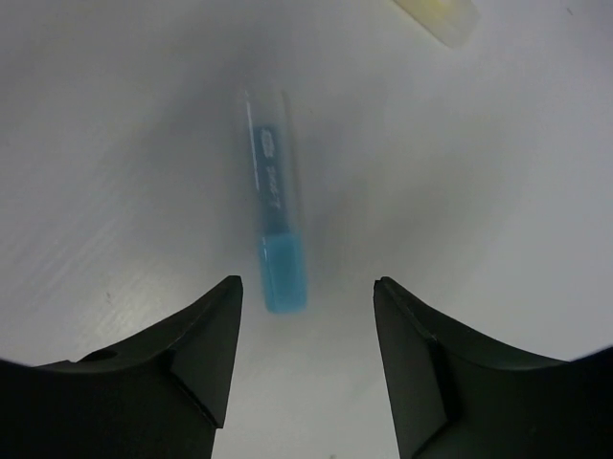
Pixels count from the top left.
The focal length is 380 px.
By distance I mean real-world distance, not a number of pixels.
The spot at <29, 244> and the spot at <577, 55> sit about 32.0 centimeters from each other.
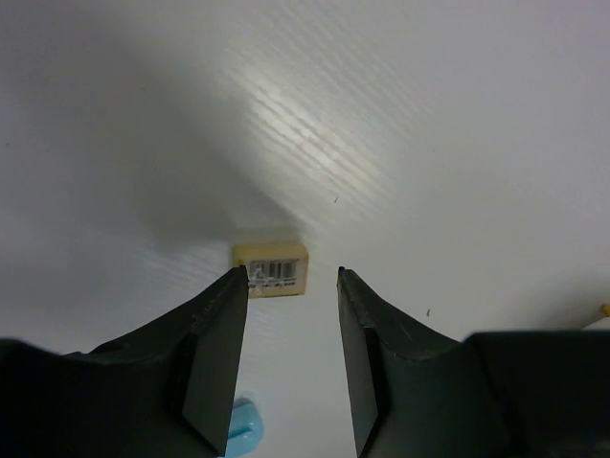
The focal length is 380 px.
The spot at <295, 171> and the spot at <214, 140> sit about 3.6 centimeters from each other.
